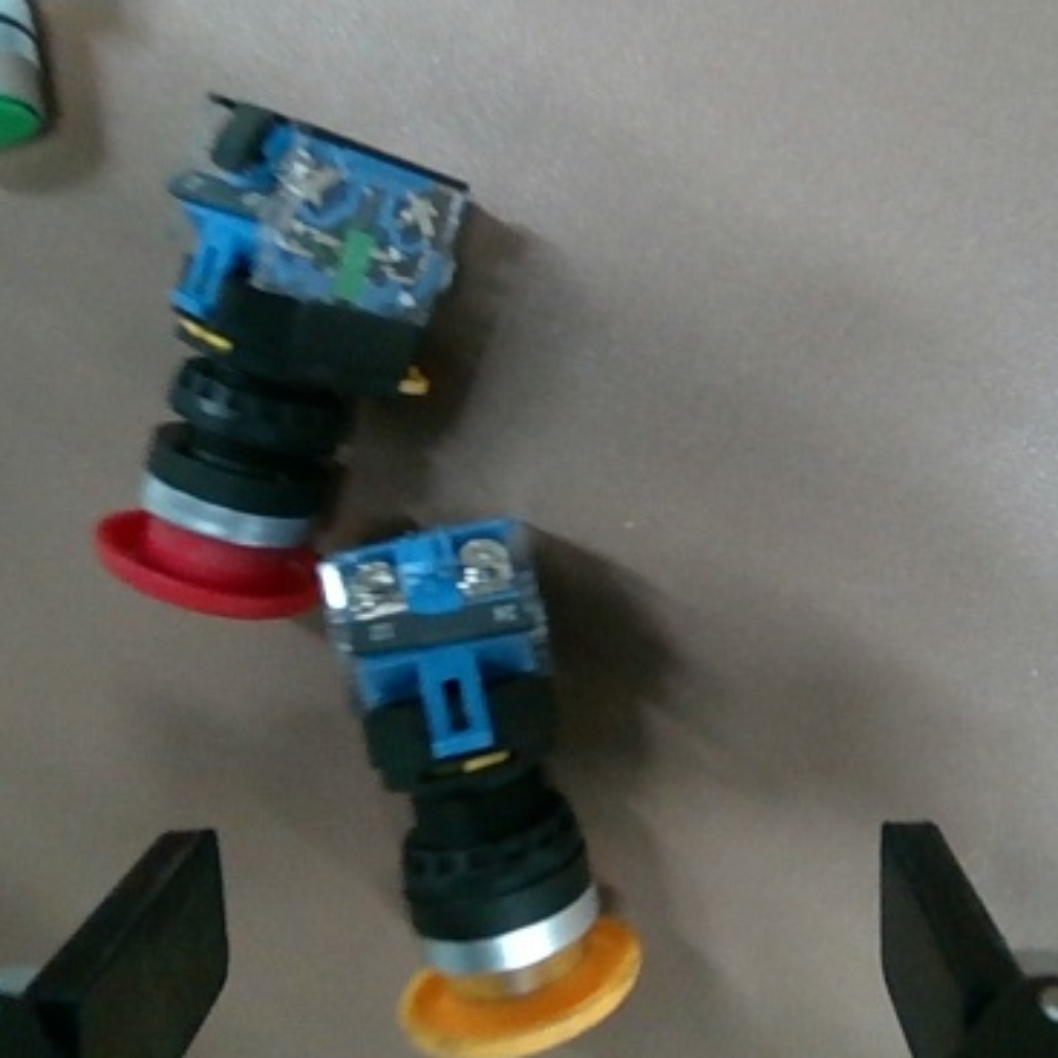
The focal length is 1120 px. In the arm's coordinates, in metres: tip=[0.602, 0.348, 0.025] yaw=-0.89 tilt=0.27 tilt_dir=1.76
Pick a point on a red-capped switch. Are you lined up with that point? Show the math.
Red-capped switch: pixel (272, 367)
Where the gripper would land: (560, 840)
Offset right in the image ≈ -0.040 m
Offset up in the image ≈ 0.072 m
Image right, in the arm's axes = (cos(yaw), sin(yaw)) = (cos(-0.89), sin(-0.89)) = (0.629, -0.777)
Image up, in the arm's axes = (-sin(yaw), cos(yaw)) = (0.777, 0.629)
Move = offset right * image right + offset up * image up = -0.040 * (0.629, -0.777) + 0.072 * (0.777, 0.629) = (0.031, 0.076) m
Target = tip + move = (0.602, 0.348) + (0.031, 0.076) = (0.633, 0.424) m
Distance to move = sqrt(0.031^2 + 0.076^2) = 0.082 m
Lined up (within 0.02 m)? 0.082 >= 0.02, so no
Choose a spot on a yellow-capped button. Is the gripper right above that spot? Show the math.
Yellow-capped button: pixel (468, 825)
Where the gripper would land: (560, 840)
Offset right in the image ≈ -0.011 m
Offset up in the image ≈ 0.004 m
Image right, in the arm's axes = (cos(yaw), sin(yaw)) = (cos(-0.89), sin(-0.89)) = (0.629, -0.777)
Image up, in the arm's axes = (-sin(yaw), cos(yaw)) = (0.777, 0.629)
Move = offset right * image right + offset up * image up = -0.011 * (0.629, -0.777) + 0.004 * (0.777, 0.629) = (-0.004, 0.011) m
Target = tip + move = (0.602, 0.348) + (-0.004, 0.011) = (0.598, 0.359) m
Distance to move = sqrt((-0.004)^2 + 0.011^2) = 0.012 m
Lined up (within 0.02 m)? 0.012 < 0.02, so yes
